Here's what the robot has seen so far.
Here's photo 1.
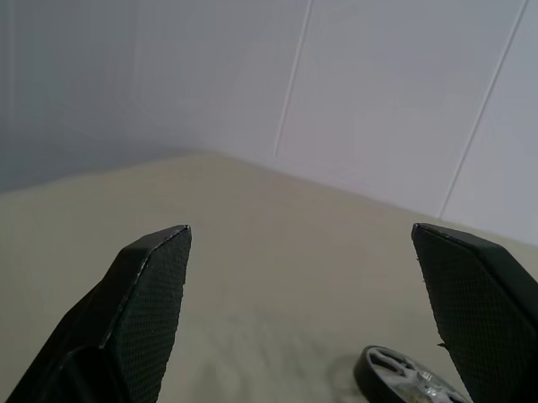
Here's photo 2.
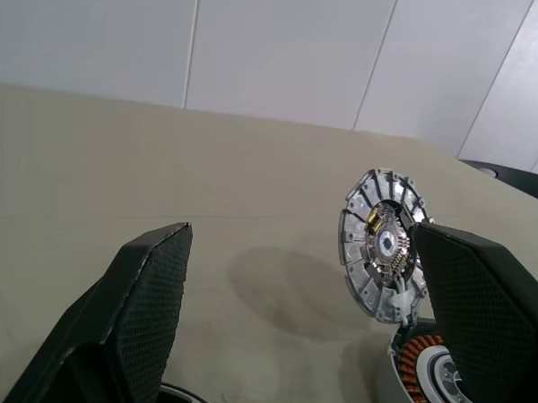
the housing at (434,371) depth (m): 0.186
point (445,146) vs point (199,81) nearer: point (199,81)
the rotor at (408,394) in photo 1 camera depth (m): 0.197
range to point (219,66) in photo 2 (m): 0.629
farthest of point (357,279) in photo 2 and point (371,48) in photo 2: point (371,48) in photo 2
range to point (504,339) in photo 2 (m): 0.064
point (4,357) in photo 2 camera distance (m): 0.165
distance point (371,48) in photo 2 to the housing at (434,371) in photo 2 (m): 0.693
